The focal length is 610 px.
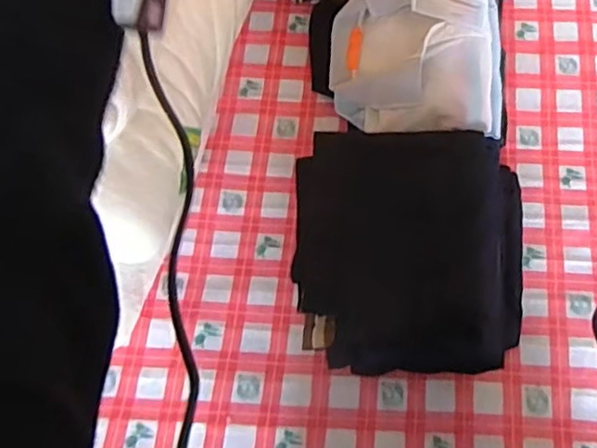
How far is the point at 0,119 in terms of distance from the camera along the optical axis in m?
0.31

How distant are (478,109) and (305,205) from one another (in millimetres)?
274

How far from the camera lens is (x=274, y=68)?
1.03m

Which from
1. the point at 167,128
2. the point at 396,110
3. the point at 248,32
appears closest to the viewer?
the point at 167,128

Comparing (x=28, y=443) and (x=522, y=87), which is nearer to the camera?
(x=28, y=443)

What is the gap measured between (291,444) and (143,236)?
35.9 cm

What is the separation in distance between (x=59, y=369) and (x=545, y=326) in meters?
0.70

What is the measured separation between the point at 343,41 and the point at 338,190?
27.6 centimetres

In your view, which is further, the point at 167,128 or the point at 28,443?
the point at 167,128

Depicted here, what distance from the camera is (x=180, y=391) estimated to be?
0.91 meters

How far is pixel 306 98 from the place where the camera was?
39.42 inches

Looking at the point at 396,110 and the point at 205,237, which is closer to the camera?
the point at 396,110

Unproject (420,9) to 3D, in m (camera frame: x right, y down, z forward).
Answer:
(0.173, -0.309, 0.832)

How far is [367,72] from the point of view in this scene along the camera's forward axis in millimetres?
877

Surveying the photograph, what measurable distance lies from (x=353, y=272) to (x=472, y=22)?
15.44 inches

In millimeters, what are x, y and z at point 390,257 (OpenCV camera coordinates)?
(111, 39, 726)

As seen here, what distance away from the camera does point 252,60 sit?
1.04m

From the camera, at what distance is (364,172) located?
753mm

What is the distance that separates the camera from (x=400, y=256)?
2.363 ft

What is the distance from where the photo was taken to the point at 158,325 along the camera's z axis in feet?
3.11

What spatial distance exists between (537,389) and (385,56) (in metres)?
0.51

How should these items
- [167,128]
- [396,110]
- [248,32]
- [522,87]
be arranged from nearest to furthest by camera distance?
1. [167,128]
2. [396,110]
3. [522,87]
4. [248,32]

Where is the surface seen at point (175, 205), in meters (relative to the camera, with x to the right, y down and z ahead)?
(-0.136, -0.024, 0.726)
